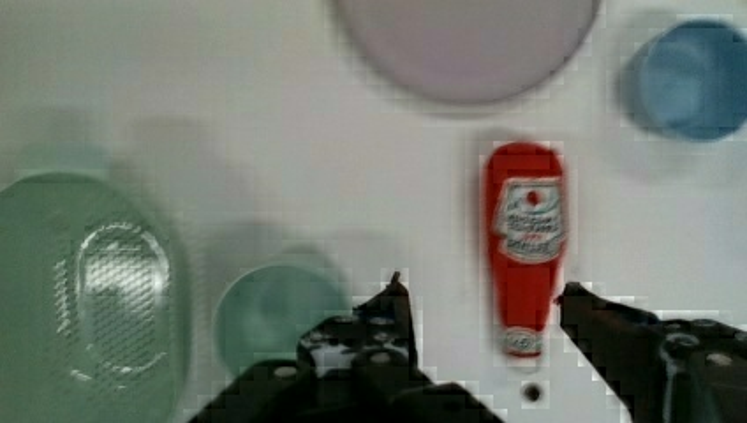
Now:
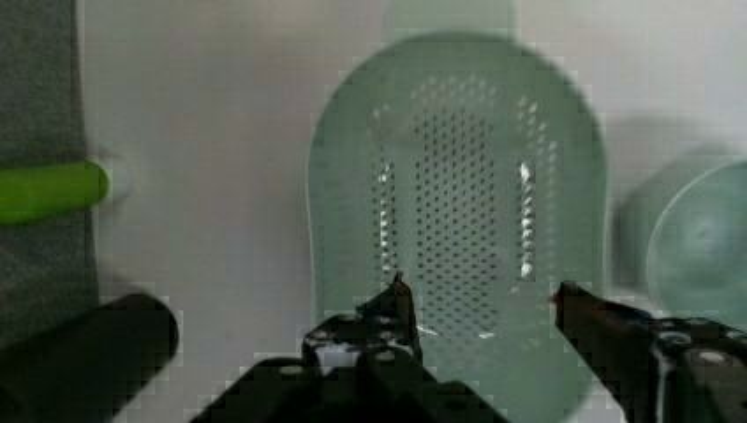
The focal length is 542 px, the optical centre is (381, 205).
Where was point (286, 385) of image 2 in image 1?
on the gripper
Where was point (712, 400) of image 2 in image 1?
on the gripper
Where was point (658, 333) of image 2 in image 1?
on the gripper
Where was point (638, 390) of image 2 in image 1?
on the gripper
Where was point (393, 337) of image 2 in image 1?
on the gripper
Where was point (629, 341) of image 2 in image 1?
on the gripper
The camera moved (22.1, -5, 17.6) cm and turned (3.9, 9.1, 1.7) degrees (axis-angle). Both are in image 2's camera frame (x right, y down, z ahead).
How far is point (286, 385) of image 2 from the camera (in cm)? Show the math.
In image 1: it moves with the camera, so can't triangulate
Depth ≈ 9.9 cm
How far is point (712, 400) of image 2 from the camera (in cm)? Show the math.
In image 1: it moves with the camera, so can't triangulate
Depth ≈ 8.8 cm
